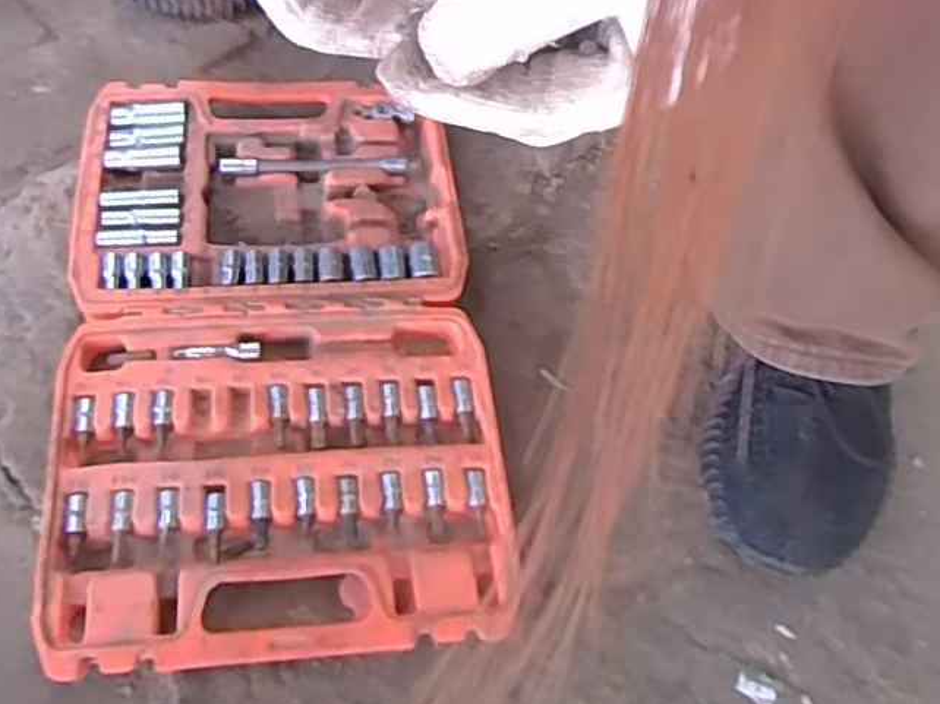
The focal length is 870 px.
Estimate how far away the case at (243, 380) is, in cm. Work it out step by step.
Edges: (273, 82), (273, 663)
Physical span ≈ 35.6 cm
Span in pixels = 663 - 82 = 581 px
Depth = focal length × physical span / span in pixels = 870 × 35.6 / 581 = 53.3 cm
